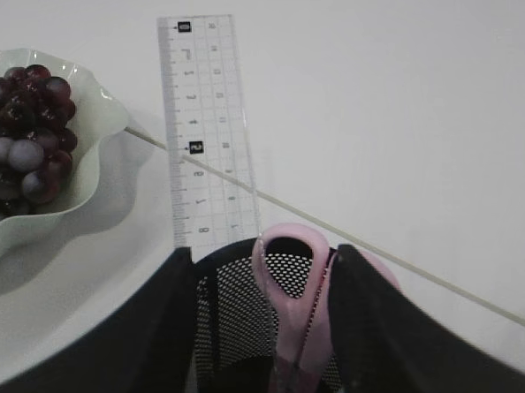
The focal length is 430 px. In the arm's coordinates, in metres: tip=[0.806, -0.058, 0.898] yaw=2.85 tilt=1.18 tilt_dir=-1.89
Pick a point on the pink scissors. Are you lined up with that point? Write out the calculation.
Pink scissors: pixel (291, 326)
Spot straight below the gripper: (242, 377)
Offset right in the picture ≈ 0.015 m
Offset up in the picture ≈ 0.000 m
Picture right, in the arm's axes = (cos(yaw), sin(yaw)) = (cos(2.85), sin(2.85)) = (-0.958, 0.287)
Picture up, in the arm's axes = (-sin(yaw), cos(yaw)) = (-0.287, -0.958)
Move = offset right × picture right + offset up × picture up = 0.015 × (-0.958, 0.287) + 0.000 × (-0.287, -0.958) = (-0.014, 0.004) m
New position = tip + move = (0.806, -0.058) + (-0.014, 0.004) = (0.792, -0.054) m
Length of the move = √((-0.014)² + 0.004²) = 0.015 m
Lined up (within 0.02 m)? 0.015 < 0.02, so yes
